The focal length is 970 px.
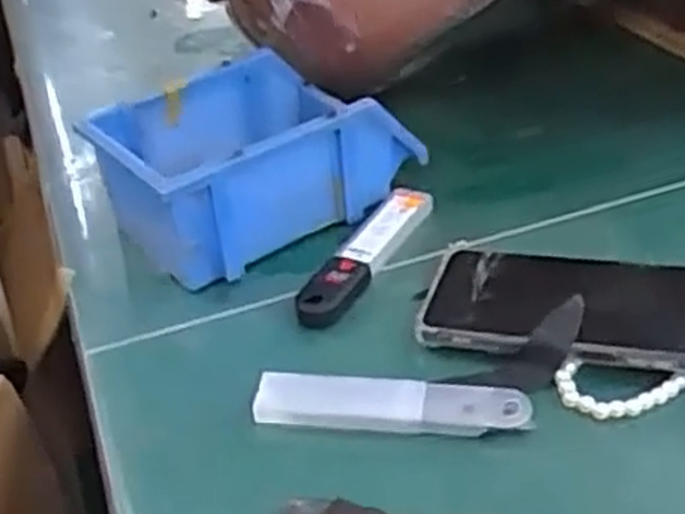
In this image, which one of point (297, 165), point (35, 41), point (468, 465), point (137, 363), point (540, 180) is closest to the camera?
point (468, 465)

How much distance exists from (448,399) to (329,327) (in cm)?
9.1

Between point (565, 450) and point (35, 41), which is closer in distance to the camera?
point (565, 450)

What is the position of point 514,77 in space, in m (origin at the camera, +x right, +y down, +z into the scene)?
(0.130, -0.136, 0.744)

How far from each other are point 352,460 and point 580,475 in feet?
0.34

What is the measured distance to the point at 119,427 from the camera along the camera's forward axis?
0.48m

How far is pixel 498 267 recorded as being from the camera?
1.776ft

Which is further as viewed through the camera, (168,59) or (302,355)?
(168,59)

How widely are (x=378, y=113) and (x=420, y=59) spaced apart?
0.17 m

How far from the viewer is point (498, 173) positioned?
0.65 m

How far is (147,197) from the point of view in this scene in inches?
20.99

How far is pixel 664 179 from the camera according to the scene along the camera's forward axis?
61.4 centimetres

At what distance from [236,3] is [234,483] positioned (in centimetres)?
37.1

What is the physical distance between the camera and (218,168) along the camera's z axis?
531 millimetres

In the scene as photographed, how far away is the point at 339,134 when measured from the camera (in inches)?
22.50

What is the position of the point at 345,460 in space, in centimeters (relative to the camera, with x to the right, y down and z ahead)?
(0.1, 9.5, 45.2)

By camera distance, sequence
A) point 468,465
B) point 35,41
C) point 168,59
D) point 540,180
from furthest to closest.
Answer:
point 35,41, point 168,59, point 540,180, point 468,465

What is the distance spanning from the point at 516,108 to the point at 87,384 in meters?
0.37

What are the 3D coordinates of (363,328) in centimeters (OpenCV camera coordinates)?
(1.1, 3.8, 51.9)

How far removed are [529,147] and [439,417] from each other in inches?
10.78

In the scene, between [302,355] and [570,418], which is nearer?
[570,418]

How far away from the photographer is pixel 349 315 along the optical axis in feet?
1.73

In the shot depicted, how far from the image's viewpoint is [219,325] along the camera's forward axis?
531 mm
